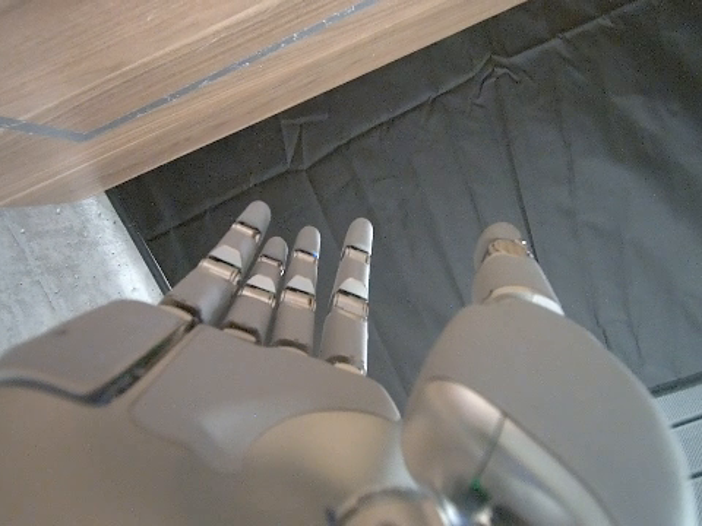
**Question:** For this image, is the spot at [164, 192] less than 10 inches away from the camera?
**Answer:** no

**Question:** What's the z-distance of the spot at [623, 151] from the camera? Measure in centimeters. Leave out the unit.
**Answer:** 67.9

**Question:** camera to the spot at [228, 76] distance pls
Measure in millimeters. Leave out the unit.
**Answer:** 382

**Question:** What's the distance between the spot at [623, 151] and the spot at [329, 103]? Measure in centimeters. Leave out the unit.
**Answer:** 58.5

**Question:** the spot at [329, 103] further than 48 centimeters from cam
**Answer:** yes

